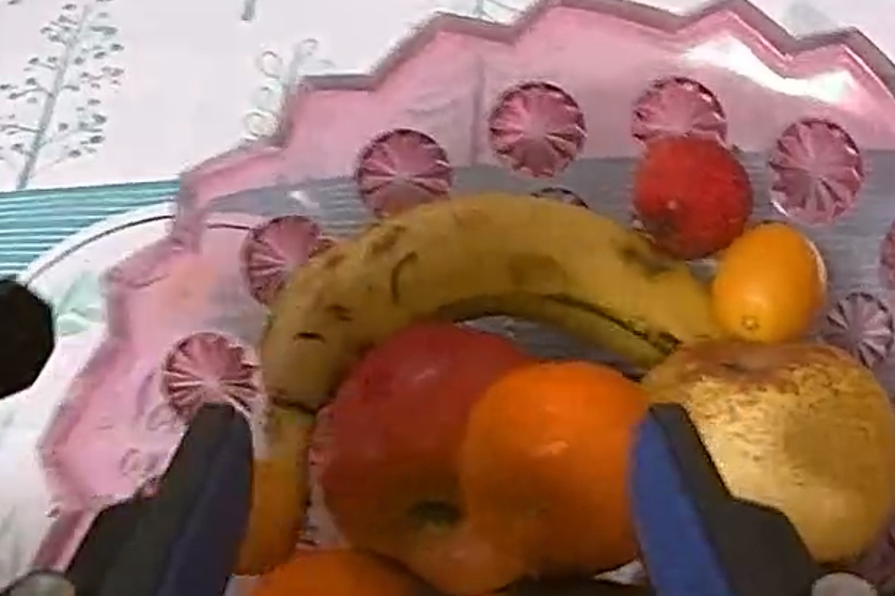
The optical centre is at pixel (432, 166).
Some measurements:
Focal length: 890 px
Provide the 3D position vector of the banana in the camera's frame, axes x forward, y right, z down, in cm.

(24.2, 0.9, 1.8)

